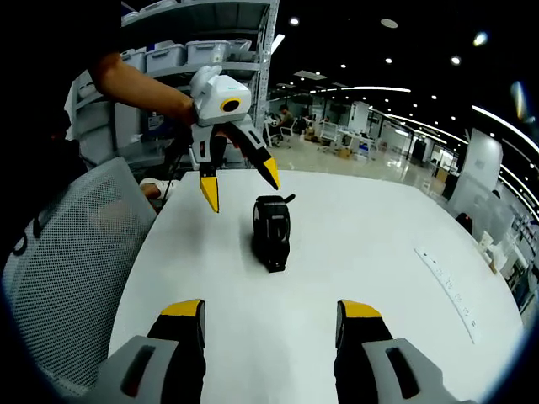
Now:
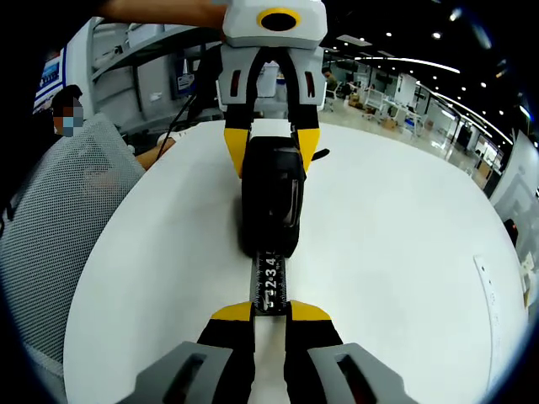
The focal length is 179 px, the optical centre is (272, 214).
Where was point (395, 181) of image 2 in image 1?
[344, 209]
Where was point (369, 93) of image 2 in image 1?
[323, 125]
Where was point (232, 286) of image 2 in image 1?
[257, 281]
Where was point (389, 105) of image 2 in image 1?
[343, 135]
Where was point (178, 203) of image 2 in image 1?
[201, 238]
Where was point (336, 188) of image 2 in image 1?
[303, 221]
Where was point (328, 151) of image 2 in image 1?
[294, 195]
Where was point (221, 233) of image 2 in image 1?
[239, 254]
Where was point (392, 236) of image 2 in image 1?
[344, 244]
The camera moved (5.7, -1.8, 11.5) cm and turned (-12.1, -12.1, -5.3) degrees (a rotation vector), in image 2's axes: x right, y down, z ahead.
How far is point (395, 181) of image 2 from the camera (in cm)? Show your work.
Same point in image 1: (344, 209)
Lens distortion: too large to triangulate
Estimated depth ≈ 26.5 cm
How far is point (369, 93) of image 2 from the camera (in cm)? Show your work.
Same point in image 1: (323, 125)
Lens distortion: too large to triangulate
Estimated depth ≈ 327.4 cm
